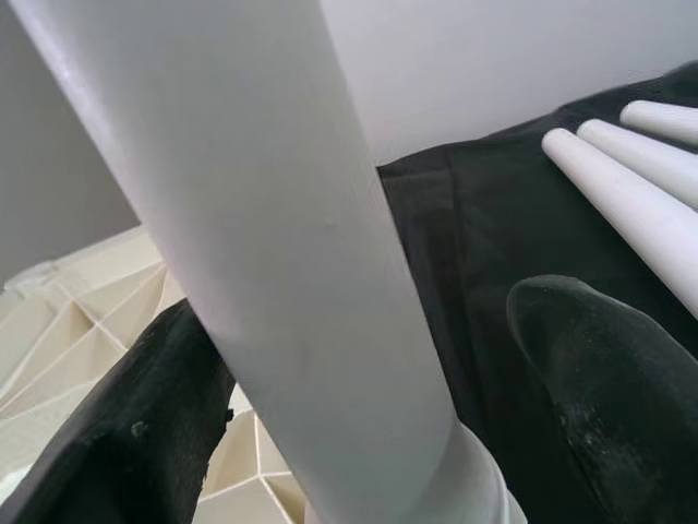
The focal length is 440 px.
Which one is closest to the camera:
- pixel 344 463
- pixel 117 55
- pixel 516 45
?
pixel 117 55

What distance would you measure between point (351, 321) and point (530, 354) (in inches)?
1.70

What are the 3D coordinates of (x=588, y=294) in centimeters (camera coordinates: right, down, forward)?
(4.5, 0.7, 8.3)

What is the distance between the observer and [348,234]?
0.068 metres

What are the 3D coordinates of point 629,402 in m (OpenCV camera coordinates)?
(0.040, 0.021, 0.063)

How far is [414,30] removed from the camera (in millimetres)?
480

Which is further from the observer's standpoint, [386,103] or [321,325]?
[386,103]

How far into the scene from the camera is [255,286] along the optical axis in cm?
6.3

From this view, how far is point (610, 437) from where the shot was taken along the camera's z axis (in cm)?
6.6

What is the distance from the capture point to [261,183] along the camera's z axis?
61mm

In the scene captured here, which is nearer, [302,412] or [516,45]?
[302,412]

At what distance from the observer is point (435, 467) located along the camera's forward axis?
0.084 meters

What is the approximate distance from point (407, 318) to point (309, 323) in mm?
20

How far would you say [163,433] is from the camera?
0.062 meters

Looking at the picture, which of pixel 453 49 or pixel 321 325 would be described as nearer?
pixel 321 325

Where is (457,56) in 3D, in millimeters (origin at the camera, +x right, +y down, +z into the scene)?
(119, -218, 486)

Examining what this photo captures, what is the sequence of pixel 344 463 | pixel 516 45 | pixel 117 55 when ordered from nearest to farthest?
pixel 117 55 → pixel 344 463 → pixel 516 45

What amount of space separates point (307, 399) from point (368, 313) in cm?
1.7

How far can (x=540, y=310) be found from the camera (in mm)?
87

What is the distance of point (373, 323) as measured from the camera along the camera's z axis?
0.234 feet
